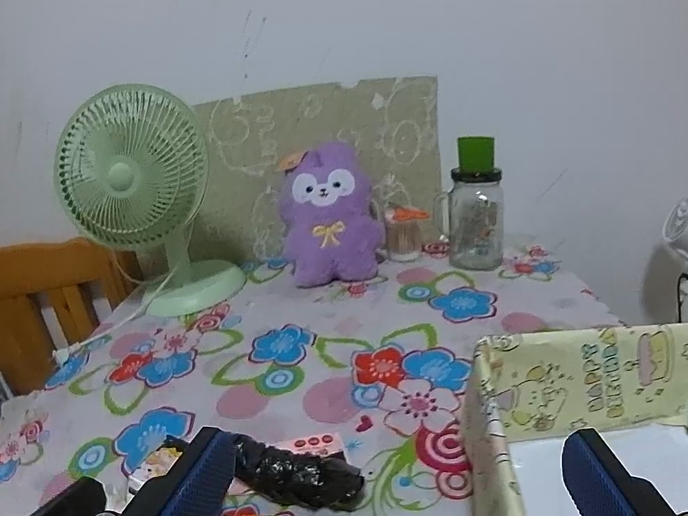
If you cropped rows off the top of the photo one at a time, which of the purple plush toy or the green desk fan would disappear first?
(A) the green desk fan (B) the purple plush toy
(A)
In a copy of this image mirrored top-to-bottom, is the green desk fan to the right or left of the purple plush toy?
(A) left (B) right
(A)
If the camera were level and pointing due north, would the green desk fan be toward the east or west?
(A) east (B) west
(B)
